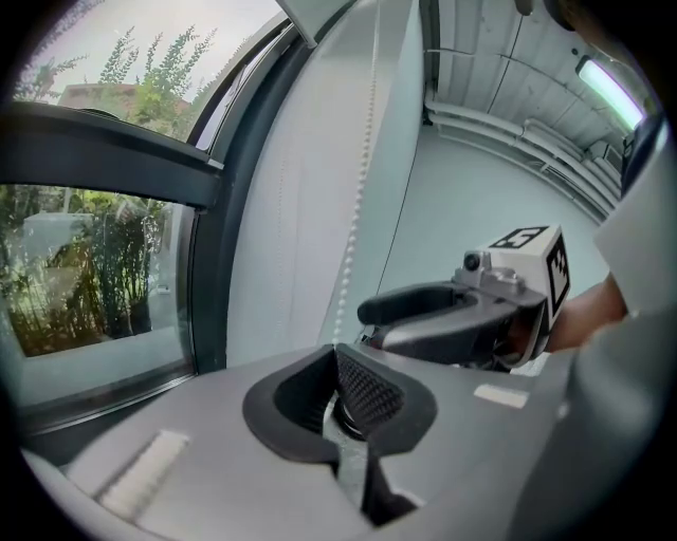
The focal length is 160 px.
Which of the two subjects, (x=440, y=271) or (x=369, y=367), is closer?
(x=369, y=367)

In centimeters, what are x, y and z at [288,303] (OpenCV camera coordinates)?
(-7.4, 5.7, 24.6)

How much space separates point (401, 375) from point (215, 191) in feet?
1.270

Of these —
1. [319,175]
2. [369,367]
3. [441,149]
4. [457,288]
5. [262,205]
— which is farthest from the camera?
[441,149]

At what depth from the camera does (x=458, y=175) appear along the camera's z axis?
4.086 feet

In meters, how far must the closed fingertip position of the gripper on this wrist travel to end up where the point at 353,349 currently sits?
0.014

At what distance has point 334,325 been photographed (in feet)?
0.782

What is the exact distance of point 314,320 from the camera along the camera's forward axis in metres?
0.226

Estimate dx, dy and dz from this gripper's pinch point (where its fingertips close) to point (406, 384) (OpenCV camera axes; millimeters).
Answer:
(23, -3, -54)

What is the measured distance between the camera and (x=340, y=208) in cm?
20.3

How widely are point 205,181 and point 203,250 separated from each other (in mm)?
148

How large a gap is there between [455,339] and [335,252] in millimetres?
163

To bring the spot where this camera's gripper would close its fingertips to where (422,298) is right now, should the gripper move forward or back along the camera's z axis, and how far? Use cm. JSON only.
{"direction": "forward", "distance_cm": 4.1}

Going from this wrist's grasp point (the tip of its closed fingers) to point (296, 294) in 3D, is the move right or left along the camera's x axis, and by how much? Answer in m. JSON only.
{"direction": "left", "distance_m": 0.066}

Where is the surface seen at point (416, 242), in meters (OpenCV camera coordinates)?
(0.779, -0.246, 1.421)

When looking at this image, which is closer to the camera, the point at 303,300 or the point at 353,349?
the point at 353,349

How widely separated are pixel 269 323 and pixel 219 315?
0.460 feet

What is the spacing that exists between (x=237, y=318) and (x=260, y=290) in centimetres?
11.2

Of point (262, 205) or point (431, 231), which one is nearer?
point (262, 205)

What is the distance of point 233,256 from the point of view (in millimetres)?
294

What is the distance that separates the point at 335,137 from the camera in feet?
0.655

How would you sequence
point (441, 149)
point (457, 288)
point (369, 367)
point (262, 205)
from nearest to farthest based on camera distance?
point (369, 367) → point (457, 288) → point (262, 205) → point (441, 149)

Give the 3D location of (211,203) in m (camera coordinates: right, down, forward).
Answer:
(-0.246, -0.129, 0.258)

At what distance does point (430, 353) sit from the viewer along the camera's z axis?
0.252ft

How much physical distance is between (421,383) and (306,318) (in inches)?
7.76

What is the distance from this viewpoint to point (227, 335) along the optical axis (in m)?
0.329

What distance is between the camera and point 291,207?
0.235 m
